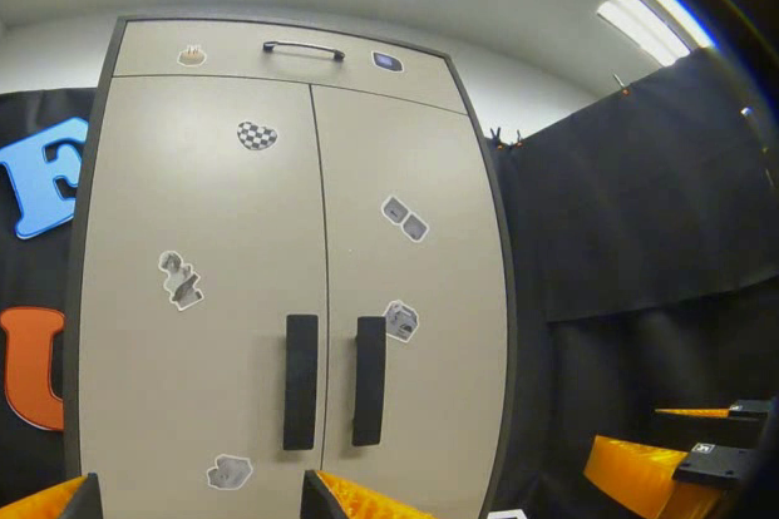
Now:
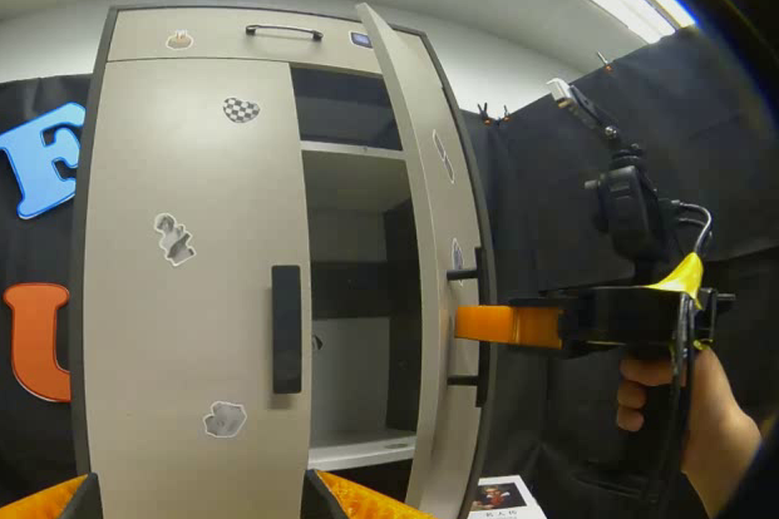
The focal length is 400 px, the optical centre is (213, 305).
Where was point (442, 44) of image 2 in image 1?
[463, 67]
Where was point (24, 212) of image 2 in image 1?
[22, 231]
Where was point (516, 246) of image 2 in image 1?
[527, 278]
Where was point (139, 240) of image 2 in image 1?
[143, 276]
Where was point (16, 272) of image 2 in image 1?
[12, 295]
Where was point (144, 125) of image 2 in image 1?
[152, 149]
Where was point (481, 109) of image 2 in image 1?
[494, 134]
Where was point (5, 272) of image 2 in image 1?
[0, 294]
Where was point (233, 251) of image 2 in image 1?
[244, 290]
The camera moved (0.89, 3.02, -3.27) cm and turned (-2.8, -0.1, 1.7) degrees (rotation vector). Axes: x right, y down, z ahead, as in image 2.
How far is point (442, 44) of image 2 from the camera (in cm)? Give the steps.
Same point in image 1: (463, 67)
Lens distortion: too large to triangulate
Estimated depth ≈ 103.3 cm
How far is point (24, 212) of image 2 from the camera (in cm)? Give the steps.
Same point in image 1: (22, 231)
Lens distortion: too large to triangulate
Estimated depth ≈ 81.7 cm
